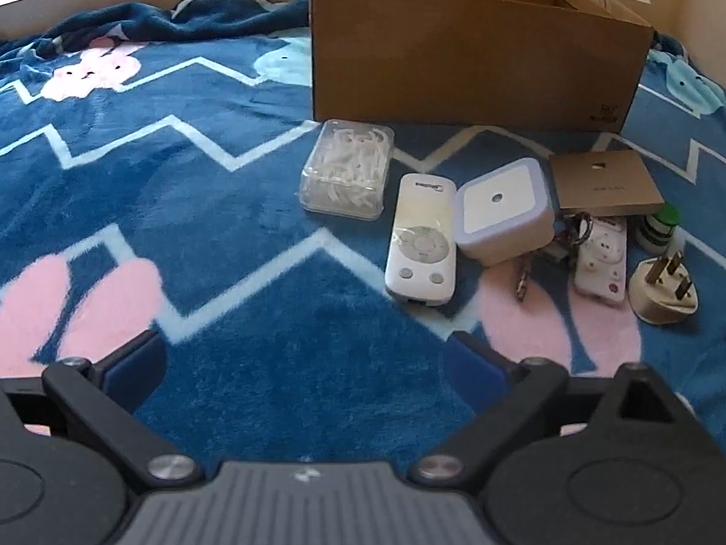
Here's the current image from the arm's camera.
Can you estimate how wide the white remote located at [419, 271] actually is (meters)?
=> Around 0.040 meters
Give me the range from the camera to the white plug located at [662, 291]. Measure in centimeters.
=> Around 23.2 centimeters
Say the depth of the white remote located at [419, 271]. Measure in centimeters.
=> Around 26.2 centimeters
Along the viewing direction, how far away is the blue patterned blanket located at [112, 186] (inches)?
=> Around 13.9 inches
